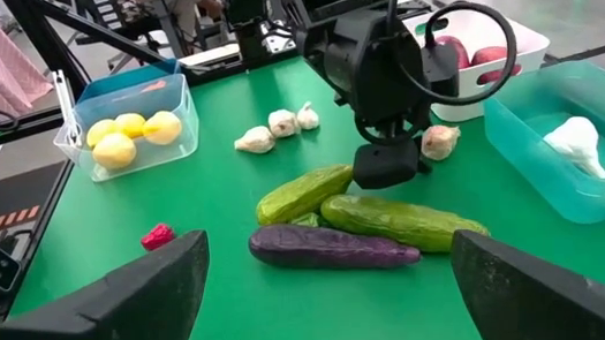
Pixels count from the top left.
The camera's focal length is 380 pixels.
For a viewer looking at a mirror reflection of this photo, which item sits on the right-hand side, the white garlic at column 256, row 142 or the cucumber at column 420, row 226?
The white garlic.
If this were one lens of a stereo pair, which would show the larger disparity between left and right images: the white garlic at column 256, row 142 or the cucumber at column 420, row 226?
The cucumber.
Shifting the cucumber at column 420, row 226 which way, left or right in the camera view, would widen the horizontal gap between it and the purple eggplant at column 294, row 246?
Right.
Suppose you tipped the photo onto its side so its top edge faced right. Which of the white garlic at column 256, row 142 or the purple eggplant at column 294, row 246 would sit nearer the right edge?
The white garlic.
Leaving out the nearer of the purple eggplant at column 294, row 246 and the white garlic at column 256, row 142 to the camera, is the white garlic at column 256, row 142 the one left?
Yes.
